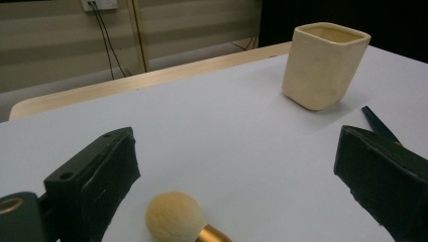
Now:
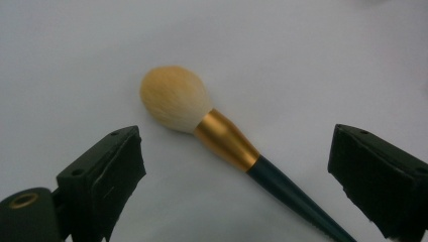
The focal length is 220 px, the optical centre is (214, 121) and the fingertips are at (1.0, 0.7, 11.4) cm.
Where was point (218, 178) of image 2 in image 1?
out of view
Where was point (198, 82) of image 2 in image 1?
[193, 202]
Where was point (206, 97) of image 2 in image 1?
[201, 214]
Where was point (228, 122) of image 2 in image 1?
[222, 235]
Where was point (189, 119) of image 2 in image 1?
[187, 236]
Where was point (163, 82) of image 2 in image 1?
[164, 205]
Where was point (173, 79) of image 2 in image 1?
[172, 201]
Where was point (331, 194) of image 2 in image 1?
out of view
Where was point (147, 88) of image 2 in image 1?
[152, 212]
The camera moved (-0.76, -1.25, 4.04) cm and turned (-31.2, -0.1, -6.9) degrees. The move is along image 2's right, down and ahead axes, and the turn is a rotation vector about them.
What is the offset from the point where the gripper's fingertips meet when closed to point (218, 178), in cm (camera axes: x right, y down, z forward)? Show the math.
Same point in image 1: out of view, so can't triangulate
Depth ~ 16.2 cm
Right of the camera = (x - centre x) * depth / focal length = (218 - 214) * 16.2 / 220 = 0.3 cm
Down from the camera = (y - centre y) * depth / focal length = (178 - 121) * 16.2 / 220 = 4.2 cm
Offset = (right, down, depth) - fingertips = (0.3, 4.2, 16.2) - (1.0, 0.7, 11.4) = (-0.7, 3.5, 4.8) cm
Would closing now pinch that exact spot? no
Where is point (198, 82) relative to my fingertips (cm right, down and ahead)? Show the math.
Same point in image 1: (193, 202)
Lens distortion: small
With the camera's turn undone = (193, 202) rotated by (31.2, 0.1, 6.9) degrees = (192, 76)
Shift in x = 192 - 198 = -6 px, too small to triangulate
Depth ~ 15.2 cm
Right of the camera = (x - centre x) * depth / focal length = (198 - 214) * 15.2 / 220 = -1.1 cm
Down from the camera = (y - centre y) * depth / focal length = (82 - 121) * 15.2 / 220 = -2.7 cm
Offset = (right, down, depth) - fingertips = (-1.1, -2.7, 15.2) - (1.0, 0.7, 11.4) = (-2.1, -3.4, 3.8) cm
Would closing now pinch that exact spot? no
